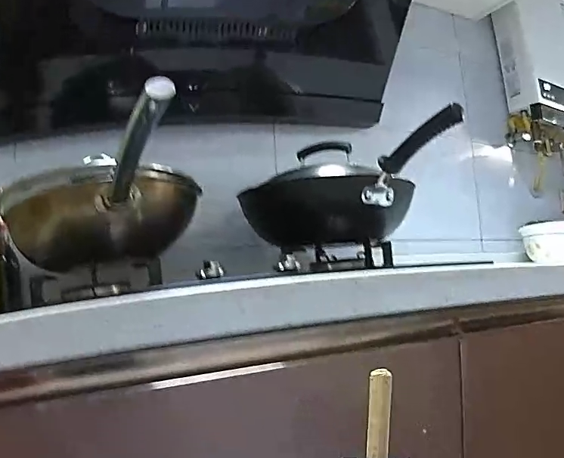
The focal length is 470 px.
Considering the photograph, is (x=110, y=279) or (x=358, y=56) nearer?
(x=110, y=279)

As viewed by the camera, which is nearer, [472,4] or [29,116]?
[29,116]

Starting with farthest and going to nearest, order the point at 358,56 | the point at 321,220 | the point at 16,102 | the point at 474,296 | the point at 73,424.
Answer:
1. the point at 358,56
2. the point at 16,102
3. the point at 321,220
4. the point at 474,296
5. the point at 73,424

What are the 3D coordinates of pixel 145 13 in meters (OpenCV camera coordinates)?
(-0.246, -0.382, 0.728)

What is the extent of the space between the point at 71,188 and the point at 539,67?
52.30 inches

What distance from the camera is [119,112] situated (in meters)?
0.937

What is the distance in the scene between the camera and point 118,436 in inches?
15.00

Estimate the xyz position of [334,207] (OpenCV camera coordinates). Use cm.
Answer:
(8.2, -3.5, 74.3)

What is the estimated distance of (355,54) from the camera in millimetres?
1012

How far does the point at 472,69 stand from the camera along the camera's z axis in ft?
4.402

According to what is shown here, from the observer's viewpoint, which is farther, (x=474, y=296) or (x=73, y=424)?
(x=474, y=296)

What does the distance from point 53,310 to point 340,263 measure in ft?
1.719

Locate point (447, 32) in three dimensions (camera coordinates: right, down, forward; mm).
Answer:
(482, -659, 1342)

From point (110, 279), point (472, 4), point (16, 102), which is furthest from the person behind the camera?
point (472, 4)

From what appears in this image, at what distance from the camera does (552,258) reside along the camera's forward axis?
1116 millimetres

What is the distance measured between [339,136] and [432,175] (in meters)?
0.285

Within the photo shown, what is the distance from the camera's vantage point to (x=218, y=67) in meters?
0.950

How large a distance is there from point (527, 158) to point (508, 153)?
85mm

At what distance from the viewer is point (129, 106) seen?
938 mm

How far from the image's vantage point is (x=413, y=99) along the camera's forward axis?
1.257 metres

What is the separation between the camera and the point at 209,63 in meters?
0.939

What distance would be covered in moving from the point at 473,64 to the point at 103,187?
1217 millimetres

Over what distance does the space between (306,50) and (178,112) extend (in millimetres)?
298
